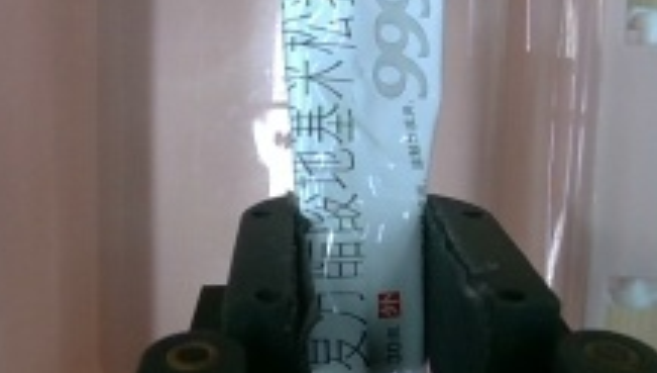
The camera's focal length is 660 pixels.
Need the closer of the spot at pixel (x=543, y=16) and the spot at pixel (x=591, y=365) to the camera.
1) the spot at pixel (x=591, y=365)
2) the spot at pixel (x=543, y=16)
1
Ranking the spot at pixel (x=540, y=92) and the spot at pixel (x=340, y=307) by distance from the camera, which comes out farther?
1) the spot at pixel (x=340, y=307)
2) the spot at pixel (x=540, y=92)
2
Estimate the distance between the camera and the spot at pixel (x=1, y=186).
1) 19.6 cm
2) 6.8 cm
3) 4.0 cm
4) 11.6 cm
1
